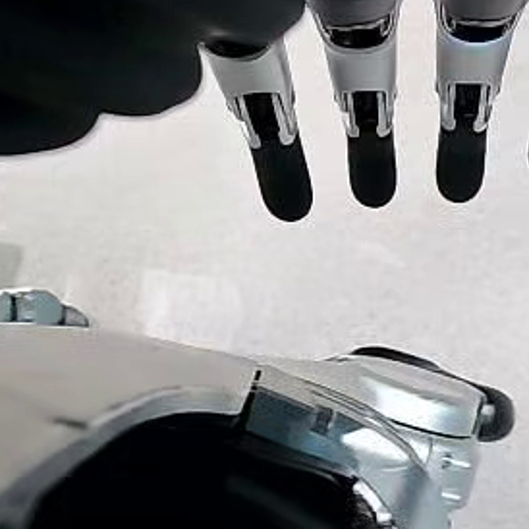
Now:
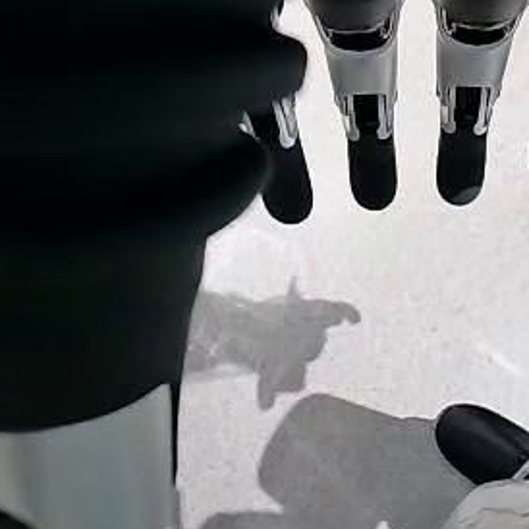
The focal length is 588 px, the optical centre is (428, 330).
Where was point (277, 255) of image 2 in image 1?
[199, 303]
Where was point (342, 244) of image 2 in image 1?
[259, 274]
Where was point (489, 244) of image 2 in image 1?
[394, 235]
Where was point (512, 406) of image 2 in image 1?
[456, 369]
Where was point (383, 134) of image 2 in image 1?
on the gripper
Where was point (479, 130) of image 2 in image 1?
on the gripper
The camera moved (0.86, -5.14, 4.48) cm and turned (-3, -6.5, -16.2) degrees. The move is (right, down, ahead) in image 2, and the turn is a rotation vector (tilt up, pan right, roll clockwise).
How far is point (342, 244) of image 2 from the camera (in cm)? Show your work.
Match in image 1: (259, 274)
Lens distortion: small
Corrected for the turn = (259, 274) rotated by (3, 6.5, 16.2) degrees = (353, 210)
Parallax in y = 210 - 244 = -34 px
Pixels from centre = 210 - 330 = -120 px
Depth = (focal length * move down - pixels from centre * move ahead) / parallax = (588 * (-5.14) - (-120) * 4.48) / (-34) = (-3022.32 - (-537.6)) / (-34) = -2484.72 / (-34) = 73.1 cm
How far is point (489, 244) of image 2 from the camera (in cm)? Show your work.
Match in image 1: (394, 235)
Lens distortion: small
Corrected for the turn = (394, 235) rotated by (3, 6.5, 16.2) degrees = (493, 207)
Parallax in y = 207 - 244 = -37 px
Pixels from centre = 207 - 330 = -123 px
Depth = (focal length * move down - pixels from centre * move ahead) / parallax = (588 * (-5.14) - (-123) * 4.48) / (-37) = (-3022.32 - (-551.04)) / (-37) = -2471.28 / (-37) = 66.8 cm
